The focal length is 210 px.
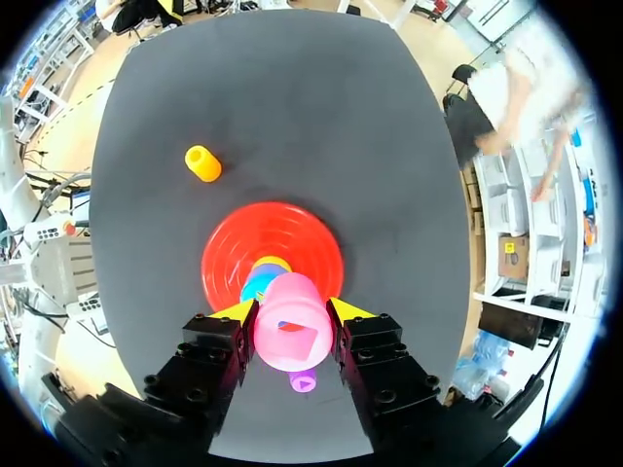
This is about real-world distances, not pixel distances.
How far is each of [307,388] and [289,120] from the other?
0.355 meters

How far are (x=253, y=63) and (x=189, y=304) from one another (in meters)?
0.383

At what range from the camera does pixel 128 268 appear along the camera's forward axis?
0.225 metres

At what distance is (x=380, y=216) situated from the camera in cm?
26.2

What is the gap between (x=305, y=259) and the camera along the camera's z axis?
22.8 centimetres

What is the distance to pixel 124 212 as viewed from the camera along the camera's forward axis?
227 millimetres

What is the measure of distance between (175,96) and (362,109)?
30.3cm

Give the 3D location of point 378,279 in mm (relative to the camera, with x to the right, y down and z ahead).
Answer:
(106, 71, 259)

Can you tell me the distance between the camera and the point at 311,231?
0.759 ft

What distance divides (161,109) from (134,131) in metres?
0.059

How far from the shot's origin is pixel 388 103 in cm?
27.4

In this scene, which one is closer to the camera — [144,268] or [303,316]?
[303,316]

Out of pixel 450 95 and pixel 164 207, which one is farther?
pixel 450 95

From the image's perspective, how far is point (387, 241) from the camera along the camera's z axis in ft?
0.859

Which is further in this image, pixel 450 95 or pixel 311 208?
pixel 450 95

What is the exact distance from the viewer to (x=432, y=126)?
0.280m

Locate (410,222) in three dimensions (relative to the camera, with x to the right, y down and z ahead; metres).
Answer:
(0.159, -0.007, 0.266)
